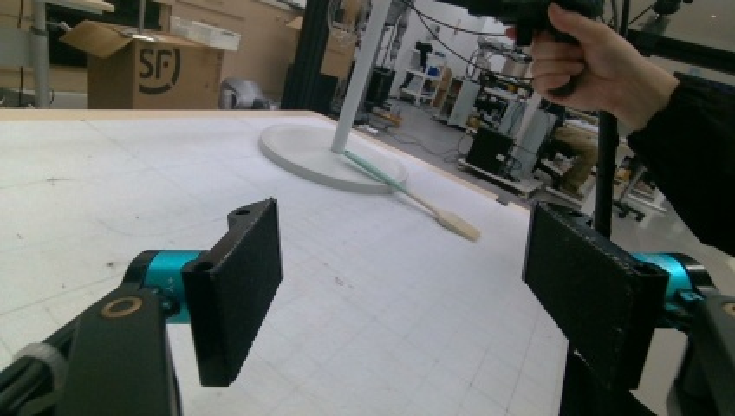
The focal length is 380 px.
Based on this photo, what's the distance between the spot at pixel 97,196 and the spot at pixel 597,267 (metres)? 0.331 metres
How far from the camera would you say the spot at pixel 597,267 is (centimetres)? 7.8 centimetres
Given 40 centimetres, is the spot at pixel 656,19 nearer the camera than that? no
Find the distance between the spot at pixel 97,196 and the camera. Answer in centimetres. 28.7 centimetres
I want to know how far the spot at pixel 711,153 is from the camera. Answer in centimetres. 35.2 centimetres
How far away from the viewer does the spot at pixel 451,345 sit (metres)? 0.261 metres
